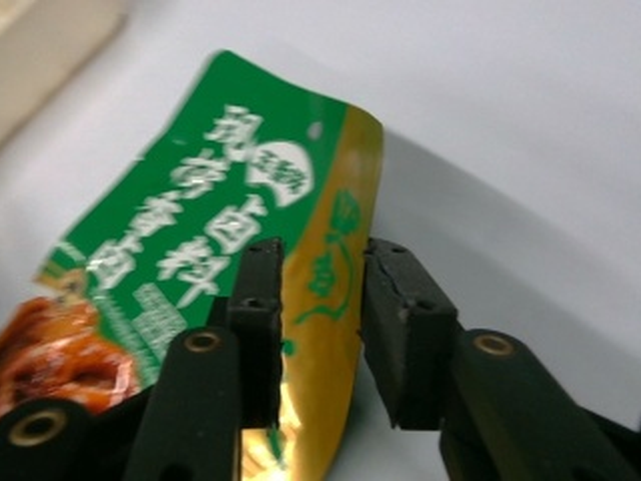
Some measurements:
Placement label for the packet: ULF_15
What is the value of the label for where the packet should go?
The placement label is ULF_15.
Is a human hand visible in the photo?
No, none is visible.
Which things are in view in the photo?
In view are a green and gold food packet, black gripper jaws, a pale object at the upper left corner, and a white surface.
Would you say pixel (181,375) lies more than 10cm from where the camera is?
No.
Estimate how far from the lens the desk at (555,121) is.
Around 16.7cm.
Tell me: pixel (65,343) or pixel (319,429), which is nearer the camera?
Pixel (319,429) is in front.
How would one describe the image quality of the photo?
The image is somewhat soft and blurry, with low fine detail.
